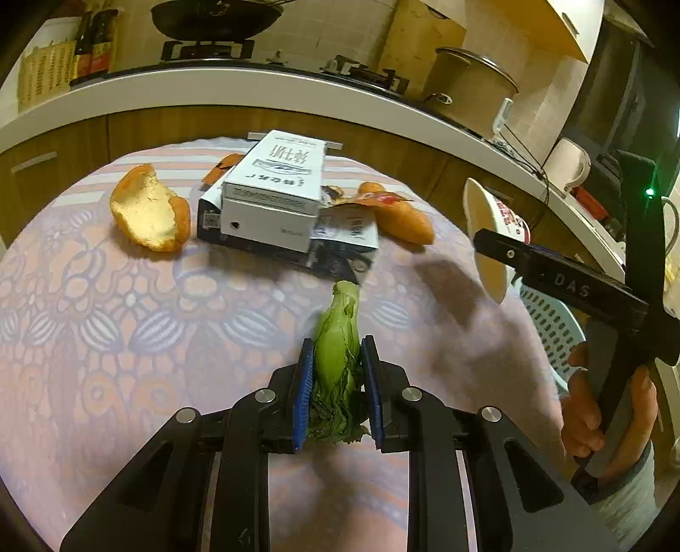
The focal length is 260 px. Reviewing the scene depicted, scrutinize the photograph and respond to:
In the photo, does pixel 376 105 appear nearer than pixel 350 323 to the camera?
No

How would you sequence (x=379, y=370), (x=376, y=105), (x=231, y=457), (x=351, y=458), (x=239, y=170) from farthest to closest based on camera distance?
(x=376, y=105), (x=239, y=170), (x=351, y=458), (x=379, y=370), (x=231, y=457)

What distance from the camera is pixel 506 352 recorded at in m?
0.200

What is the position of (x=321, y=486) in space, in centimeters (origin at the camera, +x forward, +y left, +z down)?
(9.9, 0.9, 10.0)

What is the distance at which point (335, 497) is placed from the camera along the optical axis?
9.7 centimetres

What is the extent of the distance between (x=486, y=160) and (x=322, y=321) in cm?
52.9

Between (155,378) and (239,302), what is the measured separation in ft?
0.233

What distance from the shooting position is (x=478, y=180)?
50.1cm

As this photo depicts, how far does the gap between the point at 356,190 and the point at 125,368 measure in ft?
0.930

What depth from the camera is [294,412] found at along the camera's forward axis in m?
0.072

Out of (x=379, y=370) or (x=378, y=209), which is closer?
(x=379, y=370)

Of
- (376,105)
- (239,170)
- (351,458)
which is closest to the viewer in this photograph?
(351,458)

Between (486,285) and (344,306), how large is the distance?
0.436ft

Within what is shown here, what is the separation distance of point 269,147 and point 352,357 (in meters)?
0.164

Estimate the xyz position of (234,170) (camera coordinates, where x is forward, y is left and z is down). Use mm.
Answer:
(132, 61, -64)

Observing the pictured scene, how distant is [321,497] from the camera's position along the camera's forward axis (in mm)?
95

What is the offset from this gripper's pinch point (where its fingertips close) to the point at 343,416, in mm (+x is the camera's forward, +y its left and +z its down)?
(-35, -2, 20)

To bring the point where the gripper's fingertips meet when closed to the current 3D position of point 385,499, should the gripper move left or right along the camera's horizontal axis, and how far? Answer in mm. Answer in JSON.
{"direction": "right", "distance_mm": 24}

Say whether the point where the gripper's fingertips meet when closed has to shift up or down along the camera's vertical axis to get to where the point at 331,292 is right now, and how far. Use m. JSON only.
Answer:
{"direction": "up", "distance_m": 0.028}

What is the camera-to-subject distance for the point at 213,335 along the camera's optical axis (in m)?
0.134

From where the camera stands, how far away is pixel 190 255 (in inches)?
6.39

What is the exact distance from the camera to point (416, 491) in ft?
0.144

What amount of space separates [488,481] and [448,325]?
0.166 m

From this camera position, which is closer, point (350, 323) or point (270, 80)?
point (350, 323)

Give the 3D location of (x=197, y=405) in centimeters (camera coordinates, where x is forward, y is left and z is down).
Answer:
(10.6, 7.1, 6.2)

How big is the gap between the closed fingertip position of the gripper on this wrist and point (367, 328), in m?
0.047

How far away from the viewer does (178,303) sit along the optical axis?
0.137m
